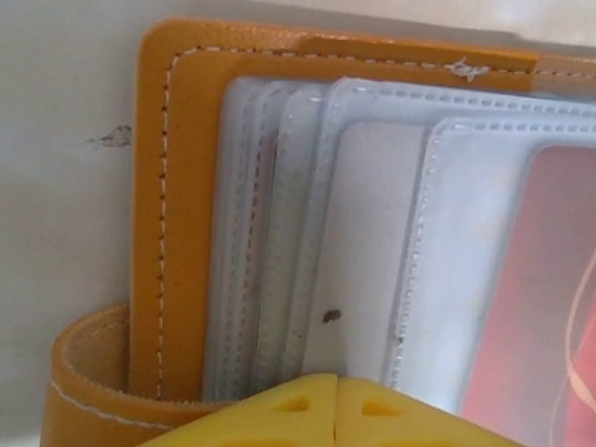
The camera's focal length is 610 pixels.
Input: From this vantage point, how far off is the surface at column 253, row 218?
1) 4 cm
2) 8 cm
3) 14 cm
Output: 2
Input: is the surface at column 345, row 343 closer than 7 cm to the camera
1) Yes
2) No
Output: 2
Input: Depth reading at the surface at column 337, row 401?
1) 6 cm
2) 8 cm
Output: 2
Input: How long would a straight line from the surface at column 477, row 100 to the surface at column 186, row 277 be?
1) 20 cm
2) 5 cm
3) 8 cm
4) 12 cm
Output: 2
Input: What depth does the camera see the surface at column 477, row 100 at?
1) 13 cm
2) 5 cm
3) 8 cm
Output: 3
